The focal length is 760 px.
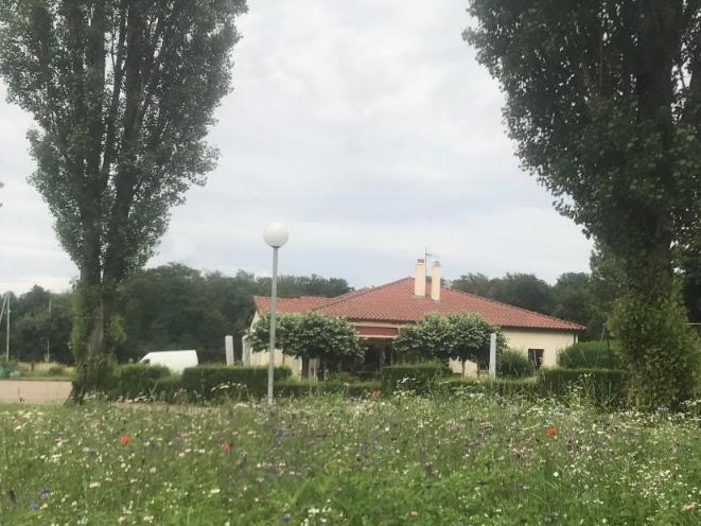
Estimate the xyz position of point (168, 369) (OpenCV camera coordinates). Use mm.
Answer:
(-6144, 3707, 26467)

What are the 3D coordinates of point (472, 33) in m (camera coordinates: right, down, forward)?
(2.24, -4.11, 13.92)

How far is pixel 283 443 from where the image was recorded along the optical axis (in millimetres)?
5635

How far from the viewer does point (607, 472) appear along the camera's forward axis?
443cm

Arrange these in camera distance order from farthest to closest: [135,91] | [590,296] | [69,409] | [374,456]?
[590,296]
[135,91]
[69,409]
[374,456]

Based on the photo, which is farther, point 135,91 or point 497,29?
point 135,91

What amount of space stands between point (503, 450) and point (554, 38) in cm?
916

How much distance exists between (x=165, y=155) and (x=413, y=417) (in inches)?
448

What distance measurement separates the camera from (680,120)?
11701mm

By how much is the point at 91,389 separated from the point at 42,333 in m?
63.6

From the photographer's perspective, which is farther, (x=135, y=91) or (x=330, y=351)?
(x=330, y=351)

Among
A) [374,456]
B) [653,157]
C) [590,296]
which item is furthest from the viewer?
[590,296]

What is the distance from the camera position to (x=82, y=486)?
4727 millimetres

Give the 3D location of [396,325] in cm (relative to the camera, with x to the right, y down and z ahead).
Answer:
(224, 302, 3610)

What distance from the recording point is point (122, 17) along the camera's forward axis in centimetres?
1677

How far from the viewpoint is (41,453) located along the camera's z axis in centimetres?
561

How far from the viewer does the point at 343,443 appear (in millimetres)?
5729

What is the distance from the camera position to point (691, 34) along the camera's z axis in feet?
39.0

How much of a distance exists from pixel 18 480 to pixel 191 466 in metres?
1.03

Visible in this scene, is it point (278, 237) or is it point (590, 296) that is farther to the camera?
point (590, 296)

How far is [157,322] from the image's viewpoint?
71861 millimetres

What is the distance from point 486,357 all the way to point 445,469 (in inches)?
998

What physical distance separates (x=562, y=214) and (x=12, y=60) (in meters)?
11.4
